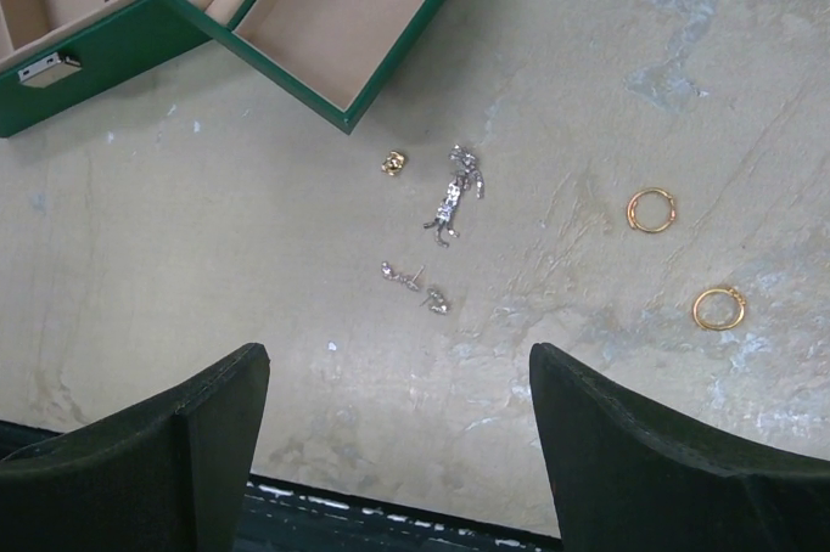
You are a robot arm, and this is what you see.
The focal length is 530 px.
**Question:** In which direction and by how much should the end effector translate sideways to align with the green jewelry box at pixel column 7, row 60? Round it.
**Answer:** left by 22 centimetres

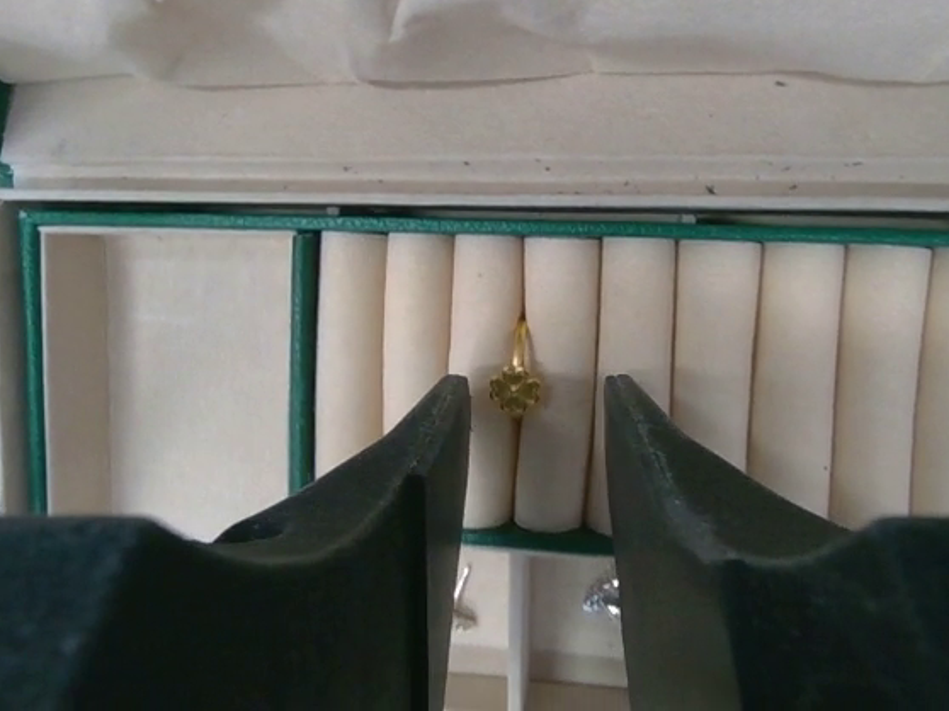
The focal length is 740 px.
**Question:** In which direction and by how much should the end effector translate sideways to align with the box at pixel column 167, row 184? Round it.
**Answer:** left by 8 centimetres

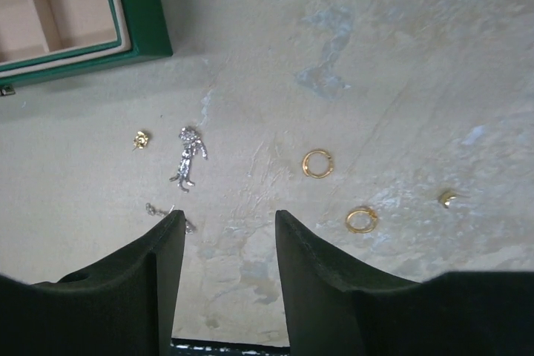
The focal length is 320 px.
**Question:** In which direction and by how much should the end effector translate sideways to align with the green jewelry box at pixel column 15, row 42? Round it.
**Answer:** left by 13 centimetres

